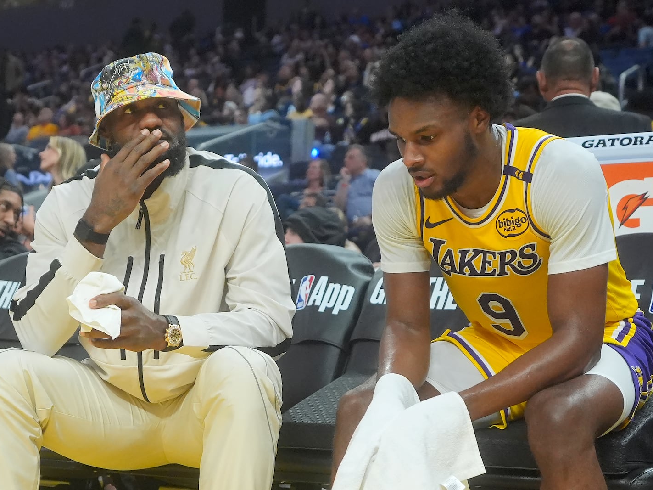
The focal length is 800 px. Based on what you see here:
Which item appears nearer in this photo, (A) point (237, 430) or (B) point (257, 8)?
(A) point (237, 430)

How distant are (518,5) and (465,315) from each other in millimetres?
5424

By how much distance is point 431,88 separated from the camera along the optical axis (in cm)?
183

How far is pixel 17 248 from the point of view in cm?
408

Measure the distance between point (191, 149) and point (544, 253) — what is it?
112cm

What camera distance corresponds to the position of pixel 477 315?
6.88 feet

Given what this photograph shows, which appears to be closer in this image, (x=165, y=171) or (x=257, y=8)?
(x=165, y=171)

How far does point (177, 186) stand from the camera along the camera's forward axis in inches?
89.5

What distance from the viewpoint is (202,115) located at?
8.29m

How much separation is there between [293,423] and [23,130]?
24.9 ft

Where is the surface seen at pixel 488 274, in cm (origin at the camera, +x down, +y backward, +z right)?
(7, -196, 39)

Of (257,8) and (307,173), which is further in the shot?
(257,8)

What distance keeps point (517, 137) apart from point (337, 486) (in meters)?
0.96

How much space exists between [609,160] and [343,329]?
1121mm

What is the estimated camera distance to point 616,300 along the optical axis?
2012mm

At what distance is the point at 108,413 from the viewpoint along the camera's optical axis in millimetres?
2128

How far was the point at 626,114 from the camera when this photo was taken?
3581mm

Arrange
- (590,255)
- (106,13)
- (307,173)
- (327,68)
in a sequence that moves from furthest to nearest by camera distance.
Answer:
(106,13), (327,68), (307,173), (590,255)

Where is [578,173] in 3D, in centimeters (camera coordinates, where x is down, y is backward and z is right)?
(-16, -182, 57)

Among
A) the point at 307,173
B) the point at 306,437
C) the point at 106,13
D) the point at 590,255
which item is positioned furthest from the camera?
the point at 106,13

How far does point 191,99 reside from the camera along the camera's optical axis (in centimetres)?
231

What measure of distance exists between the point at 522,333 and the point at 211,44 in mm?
7641

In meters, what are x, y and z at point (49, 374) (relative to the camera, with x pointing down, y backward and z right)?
(0.33, -2.05, -0.71)
